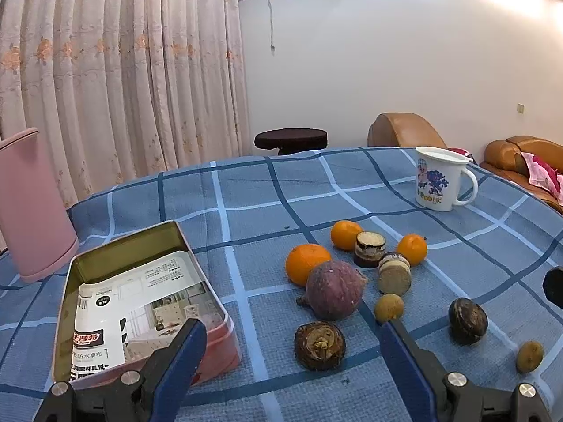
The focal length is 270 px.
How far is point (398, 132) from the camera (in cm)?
132.1
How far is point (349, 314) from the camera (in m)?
0.22
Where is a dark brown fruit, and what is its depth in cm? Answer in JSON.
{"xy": [319, 343], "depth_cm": 18.5}
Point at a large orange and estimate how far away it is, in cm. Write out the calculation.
Pixel: (304, 258)
Opposite edges: (289, 278), (320, 245)
Apparent size = sqrt((320 - 289)**2 + (278 - 245)**2) = 45 px
True size ~ 4.5 cm
Depth = focal length * true size / apparent size = 270 * 4.5 / 45 = 27.0 cm
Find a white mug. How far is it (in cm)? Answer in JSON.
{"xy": [439, 168], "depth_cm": 37.6}
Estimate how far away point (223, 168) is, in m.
0.48
